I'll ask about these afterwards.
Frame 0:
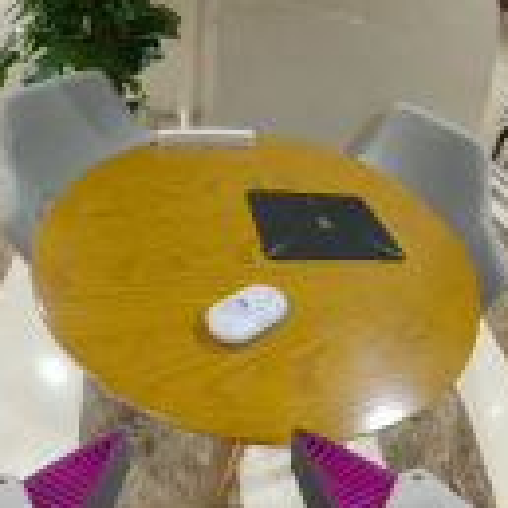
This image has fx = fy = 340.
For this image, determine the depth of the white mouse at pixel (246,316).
39 cm

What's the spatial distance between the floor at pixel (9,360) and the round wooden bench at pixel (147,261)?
106 cm

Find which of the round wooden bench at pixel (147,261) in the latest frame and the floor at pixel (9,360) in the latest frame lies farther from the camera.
the floor

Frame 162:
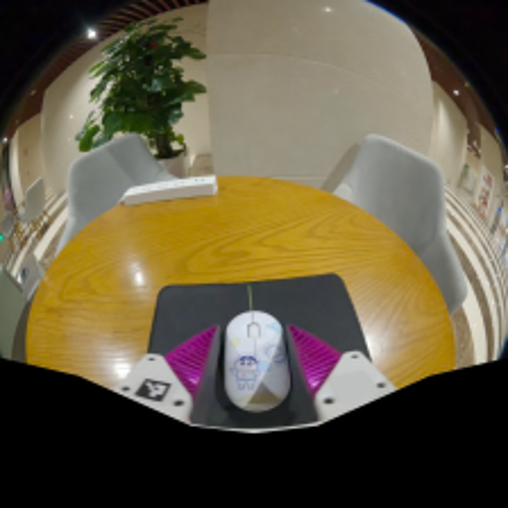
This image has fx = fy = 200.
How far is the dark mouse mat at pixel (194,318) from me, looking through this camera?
22 cm

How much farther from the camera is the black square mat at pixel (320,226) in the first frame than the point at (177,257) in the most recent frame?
30 cm

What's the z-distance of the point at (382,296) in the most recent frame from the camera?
23 cm

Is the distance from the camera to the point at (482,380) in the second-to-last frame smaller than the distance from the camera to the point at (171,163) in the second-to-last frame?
no

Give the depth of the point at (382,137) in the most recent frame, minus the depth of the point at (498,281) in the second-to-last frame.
-26 cm

